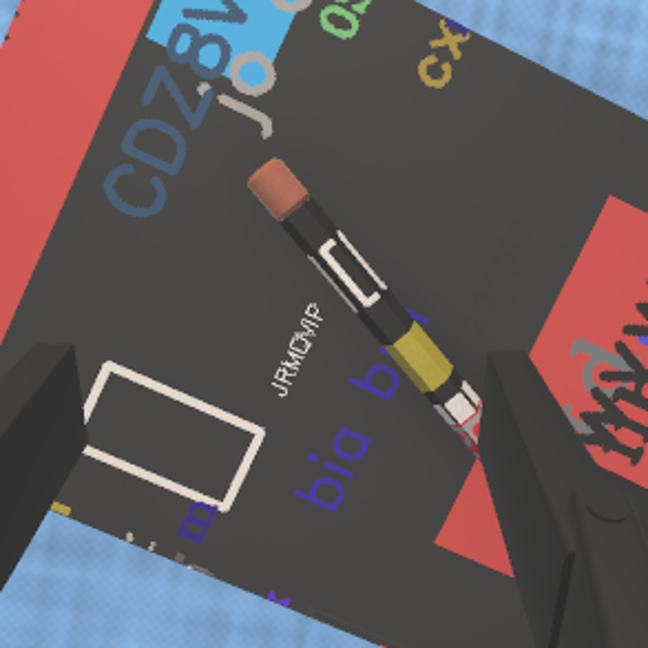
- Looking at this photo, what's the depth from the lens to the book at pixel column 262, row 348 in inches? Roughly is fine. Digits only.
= 6
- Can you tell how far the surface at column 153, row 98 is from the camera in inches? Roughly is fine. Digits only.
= 5
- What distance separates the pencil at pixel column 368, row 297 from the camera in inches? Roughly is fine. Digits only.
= 5
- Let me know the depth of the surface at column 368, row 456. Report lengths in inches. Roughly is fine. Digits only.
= 6
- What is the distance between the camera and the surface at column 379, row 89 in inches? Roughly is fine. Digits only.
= 5
